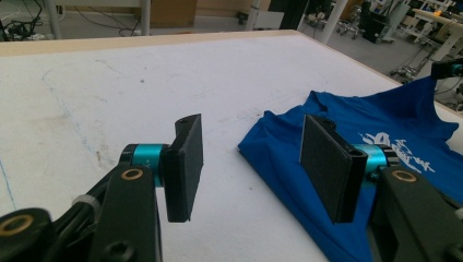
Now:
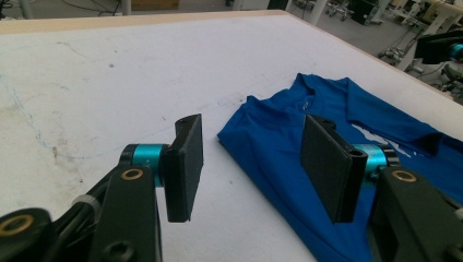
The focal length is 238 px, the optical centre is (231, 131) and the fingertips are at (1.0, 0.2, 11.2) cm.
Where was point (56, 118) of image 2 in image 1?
[98, 126]
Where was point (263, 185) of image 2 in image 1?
[280, 191]
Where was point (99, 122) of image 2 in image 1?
[134, 131]
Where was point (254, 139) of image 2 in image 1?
[272, 150]
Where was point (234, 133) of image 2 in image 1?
[253, 144]
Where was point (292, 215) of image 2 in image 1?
[306, 219]
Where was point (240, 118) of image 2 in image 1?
[258, 130]
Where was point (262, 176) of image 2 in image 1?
[279, 183]
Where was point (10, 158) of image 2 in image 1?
[63, 160]
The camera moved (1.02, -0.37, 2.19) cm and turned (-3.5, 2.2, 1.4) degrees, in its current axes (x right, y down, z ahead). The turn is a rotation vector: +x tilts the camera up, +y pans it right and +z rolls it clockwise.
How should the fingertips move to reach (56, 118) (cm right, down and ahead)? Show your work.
Match in image 1: (98, 126)
Lens distortion: small
Corrected for the turn = (98, 126) rotated by (3.5, -2.2, -1.4) degrees = (85, 115)
Disparity in x = 85 - 56 = 29 px
Pixels from centre = 85 - 231 = -146 px
Depth = (focal length * move right - pixels from centre * move ahead) / disparity = (238 * 1.02 - (-146) * 2.19) / 29 = (242.76 - (-319.74)) / 29 = 562.5 / 29 = 19.4 cm
Right of the camera: about -14.5 cm
Down from the camera: about -1.0 cm
Offset = (right, down, depth) - fingertips = (-14.5, -1.0, 19.4) - (1.0, 0.2, 11.2) = (-15.5, -1.2, 8.2) cm
Is that point where the fingertips would close? no
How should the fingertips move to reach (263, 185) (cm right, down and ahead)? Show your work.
Match in image 1: (280, 191)
Lens distortion: small, but there's too little parallax to triangulate reliably
Depth: about 18.7 cm
Right of the camera = (x - centre x) * depth / focal length = (263 - 231) * 18.7 / 238 = 2.5 cm
Down from the camera = (y - centre y) * depth / focal length = (185 - 131) * 18.7 / 238 = 4.2 cm
Offset = (right, down, depth) - fingertips = (2.5, 4.2, 18.7) - (1.0, 0.2, 11.2) = (1.5, 4.0, 7.5) cm
Is that point where the fingertips would close? no
